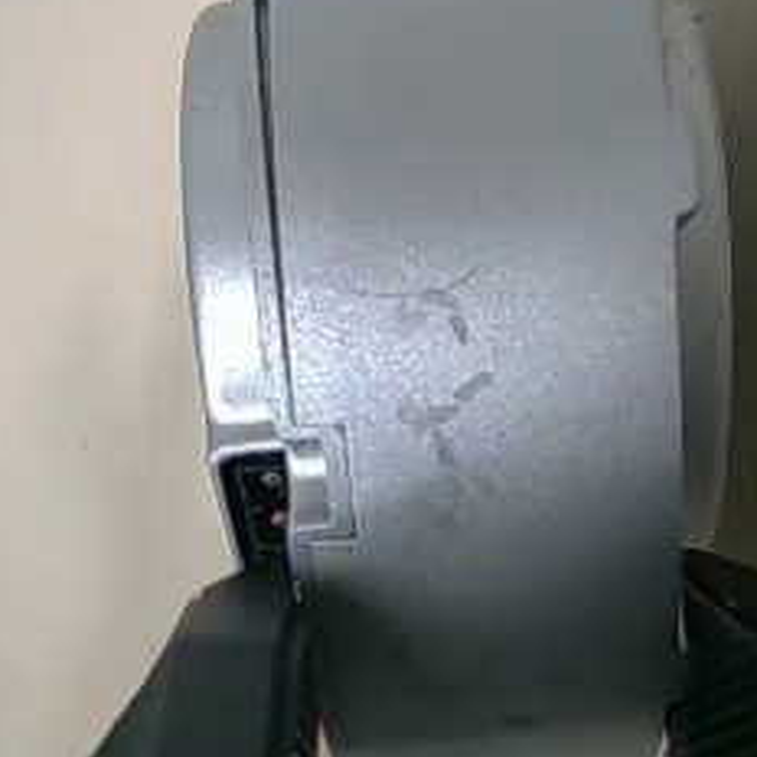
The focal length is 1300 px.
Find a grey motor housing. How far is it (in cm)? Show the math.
Pixel: (455, 174)
Opposite edges: (190, 279), (727, 243)
Span in pixels = √((727 − 190)² + (279 − 243)²) = 538 px
Physical span ≈ 3.6 cm
Distance = focal length × physical span / span in pixels = 1300 × 3.6 / 538 = 8.7 cm
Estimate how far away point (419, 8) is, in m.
0.084
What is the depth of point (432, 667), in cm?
8.7
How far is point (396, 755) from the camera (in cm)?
9.2
